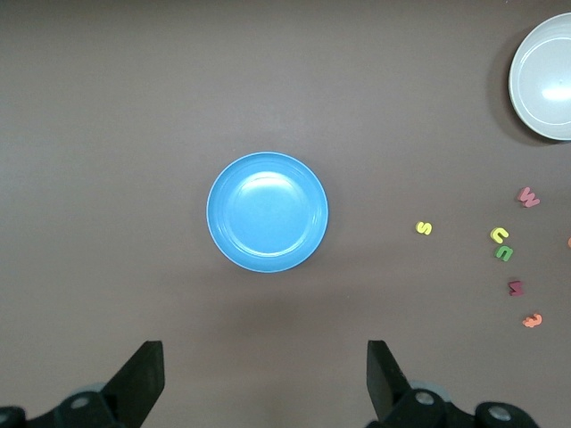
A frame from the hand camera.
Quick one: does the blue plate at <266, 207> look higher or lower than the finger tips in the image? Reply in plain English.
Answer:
The blue plate at <266, 207> is higher in the image.
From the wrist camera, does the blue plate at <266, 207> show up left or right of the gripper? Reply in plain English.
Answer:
The lateral correction needed for the blue plate at <266, 207> is to the left.
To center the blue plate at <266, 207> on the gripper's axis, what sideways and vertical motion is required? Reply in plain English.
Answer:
In the end effector's frame, pointing the fingers straight at the blue plate at <266, 207> calls for a shift of 27 mm to the left and 43 mm up.
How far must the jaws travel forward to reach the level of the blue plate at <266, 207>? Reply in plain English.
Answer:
The axial distance from the jaws to the blue plate at <266, 207> is 424 mm.
